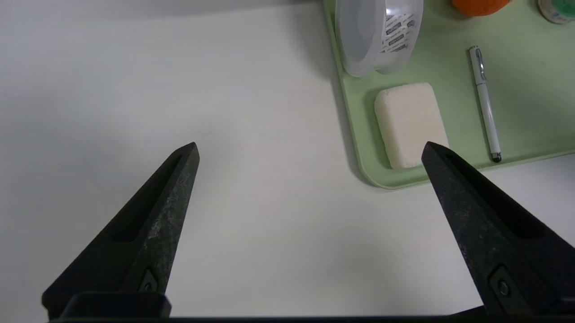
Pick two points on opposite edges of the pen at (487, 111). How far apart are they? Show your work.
Actual span ≈ 13.9 cm
Edges: (474, 45), (497, 162)
Span in pixels = √((497 - 474)² + (162 - 45)²) = 119 px
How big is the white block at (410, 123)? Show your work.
Actual span ≈ 7.9 cm
Edges: (400, 86), (420, 160)
Span in pixels = √((420 - 400)² + (160 - 86)²) = 77 px
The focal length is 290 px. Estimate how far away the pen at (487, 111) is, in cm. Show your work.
Depth = focal length × actual span / span in pixels = 290 × 13.9 / 119 = 33.9 cm
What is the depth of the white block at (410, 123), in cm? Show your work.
Depth = focal length × actual span / span in pixels = 290 × 7.9 / 77 = 29.8 cm
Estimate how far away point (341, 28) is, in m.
0.302
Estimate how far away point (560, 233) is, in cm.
33.3
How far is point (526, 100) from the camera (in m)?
0.348
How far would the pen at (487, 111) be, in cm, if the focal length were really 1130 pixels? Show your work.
Depth = focal length × actual span / span in pixels = 1130 × 13.9 / 119 = 132.0 cm
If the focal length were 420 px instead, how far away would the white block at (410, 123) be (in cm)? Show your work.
Depth = focal length × actual span / span in pixels = 420 × 7.9 / 77 = 43.1 cm
